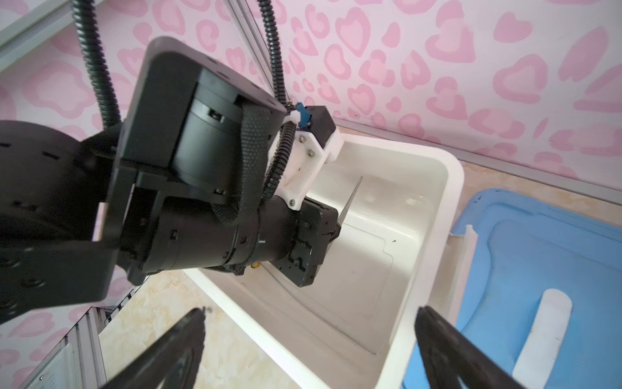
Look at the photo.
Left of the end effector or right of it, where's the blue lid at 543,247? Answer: right
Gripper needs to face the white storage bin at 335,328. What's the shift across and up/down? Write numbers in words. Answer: four centimetres right and twenty-three centimetres down
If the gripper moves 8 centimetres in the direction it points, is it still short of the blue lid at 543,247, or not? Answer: yes
